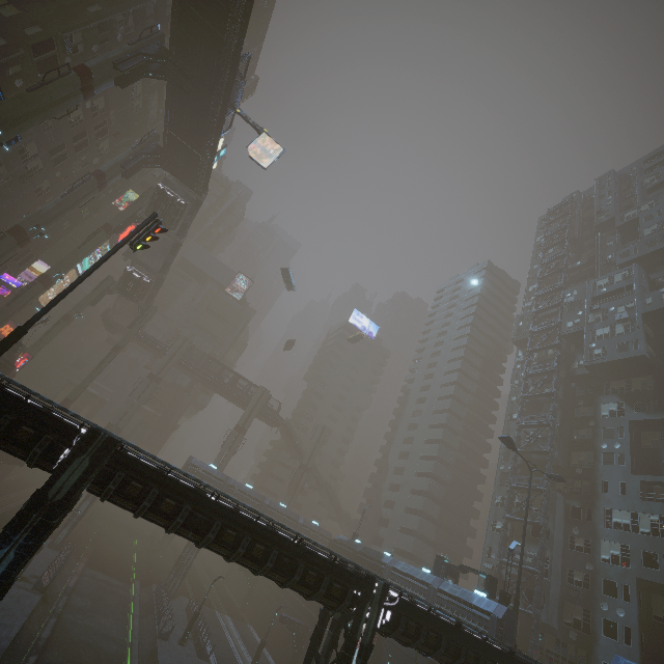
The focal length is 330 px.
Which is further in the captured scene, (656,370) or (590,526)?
(656,370)

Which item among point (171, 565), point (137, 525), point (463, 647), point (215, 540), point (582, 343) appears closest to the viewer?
point (215, 540)

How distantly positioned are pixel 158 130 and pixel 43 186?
19.4 meters

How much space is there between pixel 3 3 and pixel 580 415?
66.7 metres

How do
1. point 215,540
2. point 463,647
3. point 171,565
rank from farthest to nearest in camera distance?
point 171,565
point 463,647
point 215,540

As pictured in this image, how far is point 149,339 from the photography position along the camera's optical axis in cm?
5697

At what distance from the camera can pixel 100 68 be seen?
2423 cm

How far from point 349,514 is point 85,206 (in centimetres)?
6629

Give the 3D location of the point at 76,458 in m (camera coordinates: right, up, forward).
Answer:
(-9.04, -4.46, 11.73)

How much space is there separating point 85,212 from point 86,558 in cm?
4284

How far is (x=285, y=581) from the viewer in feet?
44.8

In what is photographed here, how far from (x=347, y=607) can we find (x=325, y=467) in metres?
65.2

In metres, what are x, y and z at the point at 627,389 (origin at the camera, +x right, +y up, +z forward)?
(33.95, -6.62, 38.19)

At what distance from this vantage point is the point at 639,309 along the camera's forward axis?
39.3m

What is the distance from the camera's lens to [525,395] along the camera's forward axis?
149 feet

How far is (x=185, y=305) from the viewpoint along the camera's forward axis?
76.7 metres

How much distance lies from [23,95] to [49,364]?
64.8 metres

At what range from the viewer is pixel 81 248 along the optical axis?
37.9 meters

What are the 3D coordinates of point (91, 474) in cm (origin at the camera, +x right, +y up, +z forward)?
(-859, -510, 1187)

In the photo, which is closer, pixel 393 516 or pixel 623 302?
pixel 623 302

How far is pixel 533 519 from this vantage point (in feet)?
119

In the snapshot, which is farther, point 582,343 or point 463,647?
point 582,343

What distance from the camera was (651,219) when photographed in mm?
47812
